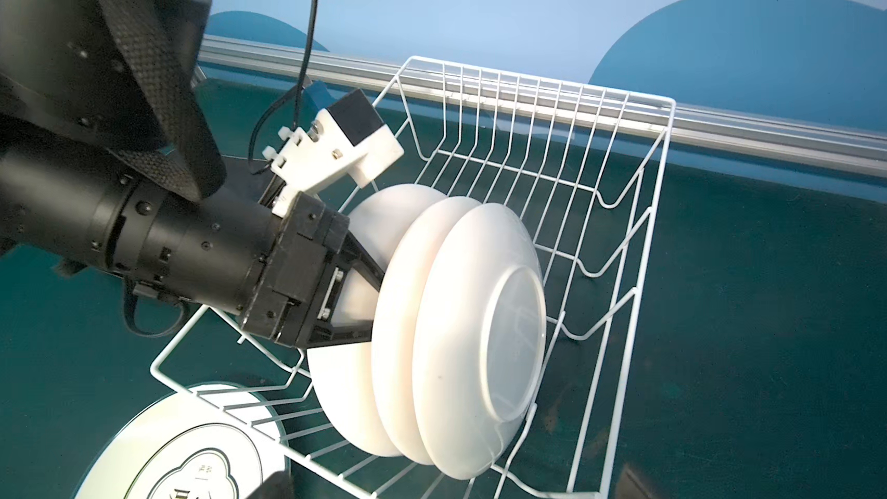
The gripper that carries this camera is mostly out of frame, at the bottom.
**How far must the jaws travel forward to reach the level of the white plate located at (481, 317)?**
About 13.3 cm, forward only.

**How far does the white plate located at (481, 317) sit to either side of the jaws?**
Best guess: 2.4 cm to the right.

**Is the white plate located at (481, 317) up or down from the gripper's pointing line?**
The gripper should go down.

